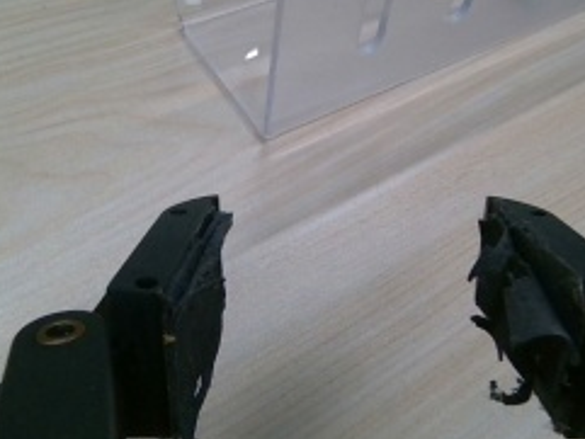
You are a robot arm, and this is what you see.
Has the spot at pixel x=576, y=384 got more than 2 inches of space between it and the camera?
Yes.
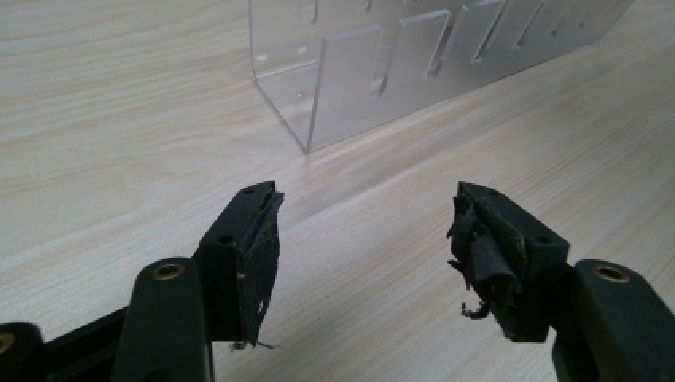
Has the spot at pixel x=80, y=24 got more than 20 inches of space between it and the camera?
No.
